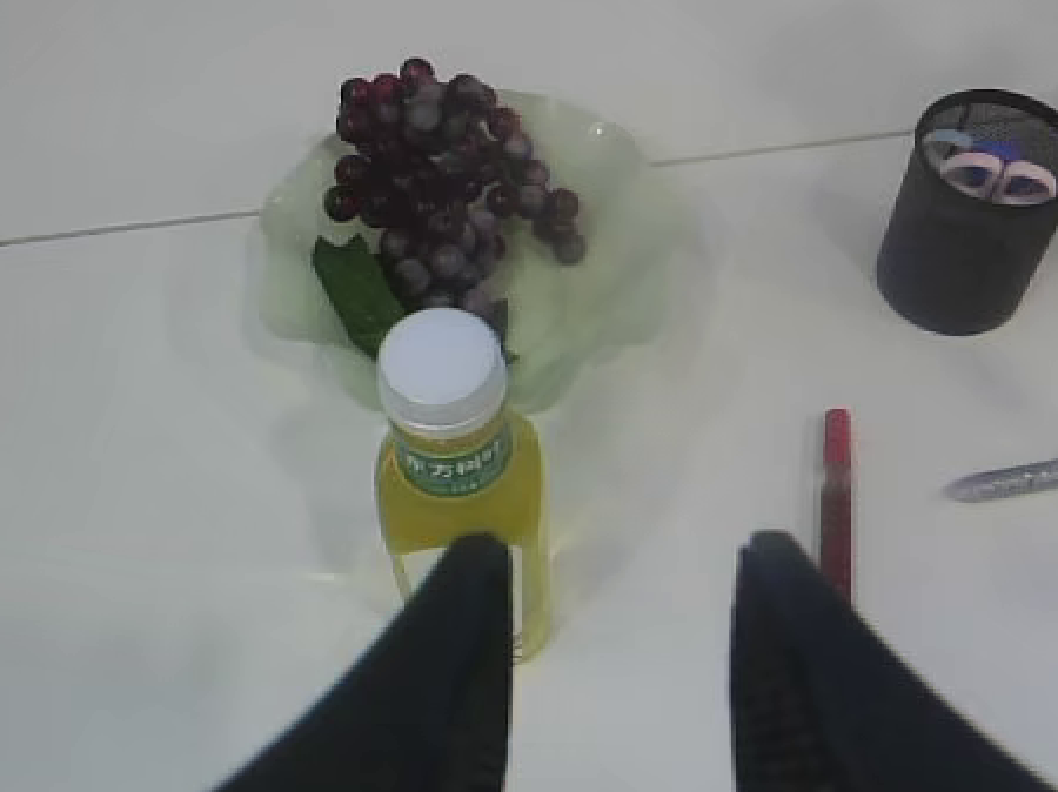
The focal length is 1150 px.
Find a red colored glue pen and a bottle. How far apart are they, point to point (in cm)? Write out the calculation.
Red colored glue pen: at (835, 546), depth ≈ 54.0 cm
Bottle: at (459, 459), depth ≈ 38.0 cm
Difference in the image plane ≈ 16.8 cm
Depth difference = 54.0 − 38.0 = 16.0 cm
Total distance = √(difference in the image plane² + depth difference²) = √(16.8² + 16.0²) = 23.2 cm
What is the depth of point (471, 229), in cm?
60.7
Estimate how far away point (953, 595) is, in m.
0.534
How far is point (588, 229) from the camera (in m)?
0.648
